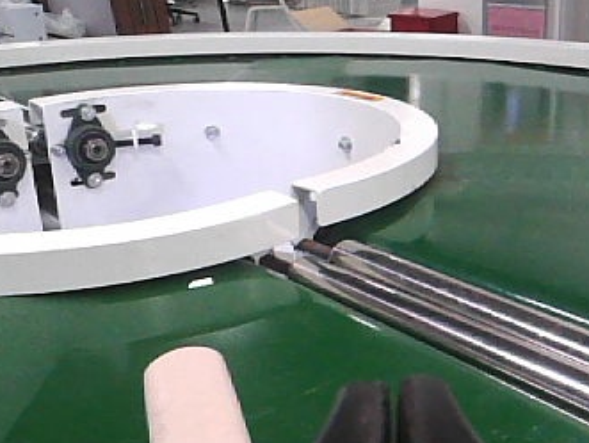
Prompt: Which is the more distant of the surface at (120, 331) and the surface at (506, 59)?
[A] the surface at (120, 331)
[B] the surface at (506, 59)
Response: [B]

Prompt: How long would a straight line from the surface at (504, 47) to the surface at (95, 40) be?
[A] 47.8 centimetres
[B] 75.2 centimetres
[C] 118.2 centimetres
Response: [B]

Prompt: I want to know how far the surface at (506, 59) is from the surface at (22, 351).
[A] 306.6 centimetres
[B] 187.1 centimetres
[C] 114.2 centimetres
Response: [C]

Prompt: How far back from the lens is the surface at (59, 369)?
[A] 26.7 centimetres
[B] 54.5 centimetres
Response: [B]

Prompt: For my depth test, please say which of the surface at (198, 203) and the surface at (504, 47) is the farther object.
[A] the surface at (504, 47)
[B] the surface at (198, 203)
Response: [A]

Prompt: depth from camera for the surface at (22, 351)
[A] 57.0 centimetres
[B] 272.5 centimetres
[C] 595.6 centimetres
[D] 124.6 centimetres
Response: [A]

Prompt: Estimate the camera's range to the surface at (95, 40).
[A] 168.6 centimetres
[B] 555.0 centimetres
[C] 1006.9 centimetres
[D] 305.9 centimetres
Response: [A]

